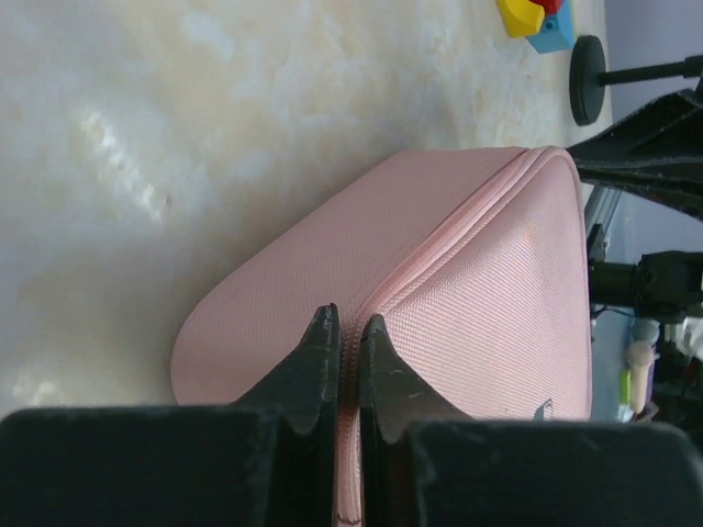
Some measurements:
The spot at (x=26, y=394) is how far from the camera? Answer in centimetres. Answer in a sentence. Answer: Along the camera's viewing axis, the spot at (x=26, y=394) is 15.6 centimetres out.
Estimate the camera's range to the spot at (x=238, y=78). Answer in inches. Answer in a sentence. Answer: The spot at (x=238, y=78) lies at roughly 8.2 inches from the camera.
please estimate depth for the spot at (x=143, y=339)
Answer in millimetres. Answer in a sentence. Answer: Along the camera's viewing axis, the spot at (x=143, y=339) is 186 millimetres out.
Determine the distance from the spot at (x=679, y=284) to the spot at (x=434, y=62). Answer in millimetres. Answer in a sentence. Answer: The spot at (x=679, y=284) and the spot at (x=434, y=62) are 445 millimetres apart.
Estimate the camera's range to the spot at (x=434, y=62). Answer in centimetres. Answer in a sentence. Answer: The camera sees the spot at (x=434, y=62) at a depth of 33.1 centimetres.
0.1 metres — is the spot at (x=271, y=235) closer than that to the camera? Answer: no
